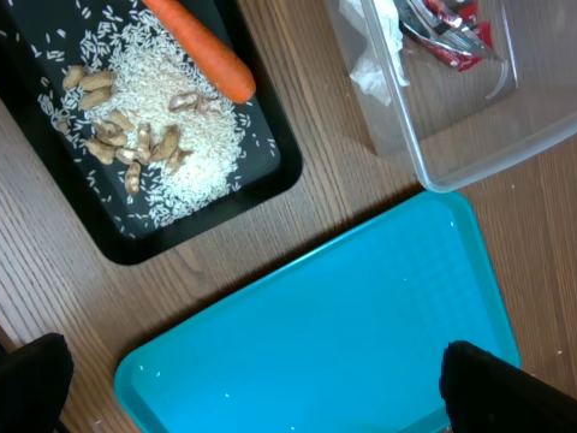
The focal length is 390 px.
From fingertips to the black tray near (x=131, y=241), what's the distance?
Around 0.289 m
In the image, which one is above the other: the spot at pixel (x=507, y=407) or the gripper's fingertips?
The gripper's fingertips
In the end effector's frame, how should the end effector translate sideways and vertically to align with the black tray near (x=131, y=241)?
Left: 0.116 m; down: 0.105 m
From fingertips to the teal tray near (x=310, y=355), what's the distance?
Around 0.362 m
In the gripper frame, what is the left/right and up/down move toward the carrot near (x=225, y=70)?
Left: 0.026 m; up: 0.041 m
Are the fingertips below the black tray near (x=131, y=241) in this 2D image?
Yes
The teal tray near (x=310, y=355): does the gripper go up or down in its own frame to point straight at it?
Down
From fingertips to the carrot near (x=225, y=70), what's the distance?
Around 0.264 m
